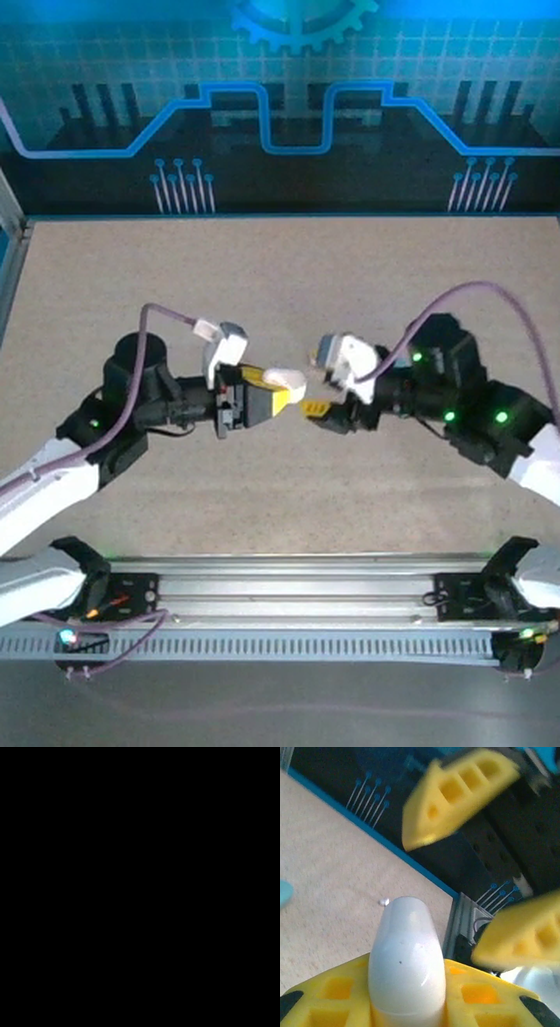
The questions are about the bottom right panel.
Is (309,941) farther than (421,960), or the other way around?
(309,941)

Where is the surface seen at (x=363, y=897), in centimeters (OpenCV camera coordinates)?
(-12.3, 2.2, 48.4)

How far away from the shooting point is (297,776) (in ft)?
2.360

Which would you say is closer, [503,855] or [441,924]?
[503,855]

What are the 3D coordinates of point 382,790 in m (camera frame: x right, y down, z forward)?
(-0.113, -0.294, 0.684)

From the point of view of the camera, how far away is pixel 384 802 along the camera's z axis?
70.1 cm

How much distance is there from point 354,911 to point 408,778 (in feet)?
1.408

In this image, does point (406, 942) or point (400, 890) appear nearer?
point (406, 942)

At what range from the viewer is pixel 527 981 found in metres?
0.614

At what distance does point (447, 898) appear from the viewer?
0.694m

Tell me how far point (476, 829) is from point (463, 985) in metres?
0.123

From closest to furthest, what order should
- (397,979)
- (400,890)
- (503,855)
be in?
(397,979) → (503,855) → (400,890)

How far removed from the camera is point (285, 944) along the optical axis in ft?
1.049

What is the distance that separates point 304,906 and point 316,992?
368 mm

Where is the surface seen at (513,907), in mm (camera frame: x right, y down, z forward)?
(58, 13, 144)

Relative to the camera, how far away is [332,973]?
6.9 centimetres

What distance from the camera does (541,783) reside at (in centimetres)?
13.1

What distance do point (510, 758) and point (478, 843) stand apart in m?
0.063

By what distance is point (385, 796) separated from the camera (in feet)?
2.269

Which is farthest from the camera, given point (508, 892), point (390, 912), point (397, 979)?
point (508, 892)

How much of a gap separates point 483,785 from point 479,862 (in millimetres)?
625

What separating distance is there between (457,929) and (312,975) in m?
0.382

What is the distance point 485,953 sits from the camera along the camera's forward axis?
0.334 feet
